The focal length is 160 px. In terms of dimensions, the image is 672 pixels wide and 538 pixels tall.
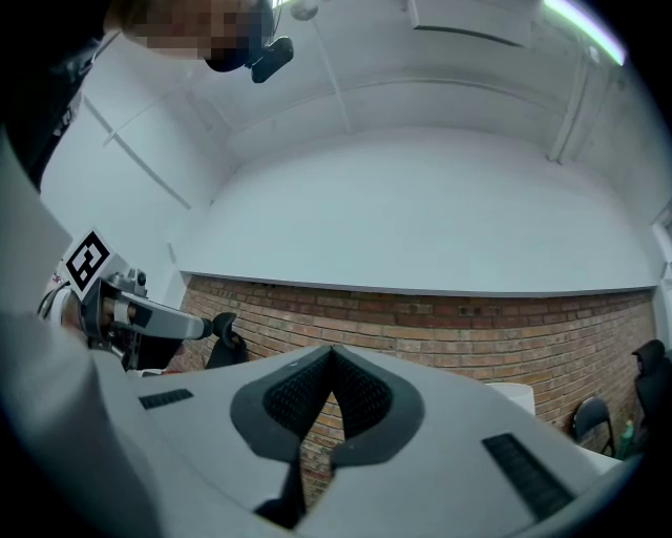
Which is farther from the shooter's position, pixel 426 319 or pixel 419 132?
pixel 419 132

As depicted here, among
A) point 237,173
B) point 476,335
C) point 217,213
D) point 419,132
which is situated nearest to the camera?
point 476,335

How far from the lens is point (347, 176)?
108.3 cm

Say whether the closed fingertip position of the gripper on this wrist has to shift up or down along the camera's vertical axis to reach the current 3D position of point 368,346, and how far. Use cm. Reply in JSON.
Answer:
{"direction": "down", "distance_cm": 31.9}

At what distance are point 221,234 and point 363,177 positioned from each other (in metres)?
1.312

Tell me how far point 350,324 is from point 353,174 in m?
1.008

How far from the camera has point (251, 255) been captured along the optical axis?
0.994 metres

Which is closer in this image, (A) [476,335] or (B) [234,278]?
(A) [476,335]

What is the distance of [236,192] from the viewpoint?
1.588 metres

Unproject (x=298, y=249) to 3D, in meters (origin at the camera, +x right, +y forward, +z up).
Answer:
(-0.197, 0.889, 0.100)

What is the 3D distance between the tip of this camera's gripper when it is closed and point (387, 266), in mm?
640

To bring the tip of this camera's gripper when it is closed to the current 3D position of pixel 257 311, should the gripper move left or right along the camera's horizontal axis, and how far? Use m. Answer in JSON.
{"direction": "left", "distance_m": 0.486}

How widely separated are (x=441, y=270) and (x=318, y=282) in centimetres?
55.9

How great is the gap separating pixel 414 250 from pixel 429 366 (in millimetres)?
529

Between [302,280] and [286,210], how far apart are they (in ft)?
1.961

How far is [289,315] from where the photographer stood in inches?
34.84

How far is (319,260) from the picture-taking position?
81.4cm

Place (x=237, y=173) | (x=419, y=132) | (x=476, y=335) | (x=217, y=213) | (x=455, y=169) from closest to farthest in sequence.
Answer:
(x=476, y=335), (x=455, y=169), (x=419, y=132), (x=217, y=213), (x=237, y=173)

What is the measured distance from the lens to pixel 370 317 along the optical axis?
752 mm

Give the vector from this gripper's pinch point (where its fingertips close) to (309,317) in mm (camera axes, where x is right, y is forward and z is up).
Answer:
(-125, 736, -224)

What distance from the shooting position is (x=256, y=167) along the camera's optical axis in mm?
1770

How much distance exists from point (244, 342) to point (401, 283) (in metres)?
0.927

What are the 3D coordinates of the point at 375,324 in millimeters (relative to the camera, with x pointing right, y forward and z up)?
(202, 730, -275)

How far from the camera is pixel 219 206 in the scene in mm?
1593

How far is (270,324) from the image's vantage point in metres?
0.893

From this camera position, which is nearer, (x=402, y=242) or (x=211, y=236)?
(x=402, y=242)

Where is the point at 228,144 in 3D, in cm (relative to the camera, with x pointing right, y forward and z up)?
(-153.4, 172.8, 179.4)
